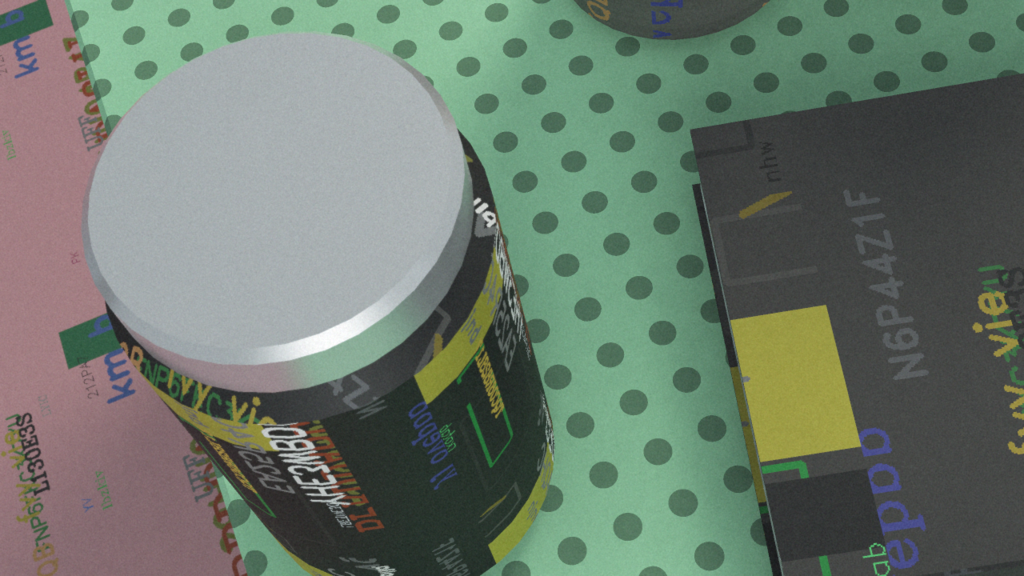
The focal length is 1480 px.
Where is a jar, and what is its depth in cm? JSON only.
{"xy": [326, 303], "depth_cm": 24.5}
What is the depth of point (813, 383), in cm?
33.9
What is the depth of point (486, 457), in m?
0.305
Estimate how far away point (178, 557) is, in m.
1.166
